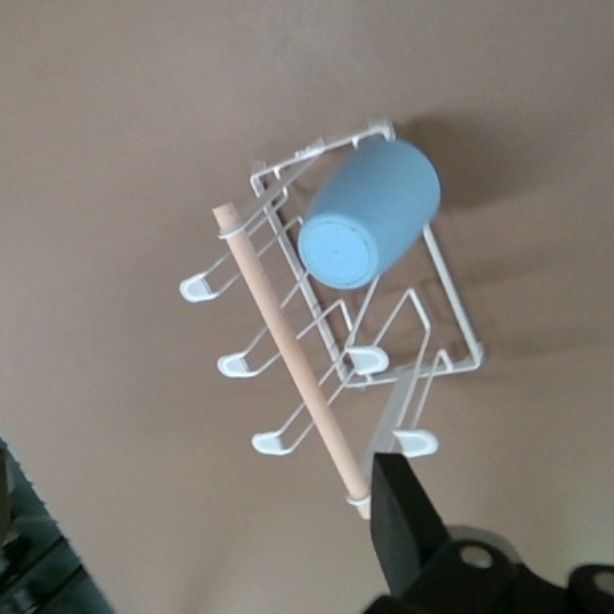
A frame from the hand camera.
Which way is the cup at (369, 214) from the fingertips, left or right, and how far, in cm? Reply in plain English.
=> The sideways correction needed to align the end effector with the cup at (369, 214) is 9.4 cm to the right.
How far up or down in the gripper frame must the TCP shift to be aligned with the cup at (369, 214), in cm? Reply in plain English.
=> For the arm to point straight at the cup at (369, 214), its up/down shift in the gripper frame is 6.8 cm up.
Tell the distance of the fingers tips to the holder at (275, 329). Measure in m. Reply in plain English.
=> Right now, the holder at (275, 329) is 0.245 m from the gripper tips.
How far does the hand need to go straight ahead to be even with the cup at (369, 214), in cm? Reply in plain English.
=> Depth-wise, along the approach, the cup at (369, 214) lies in front of the fingers by 21.3 cm.
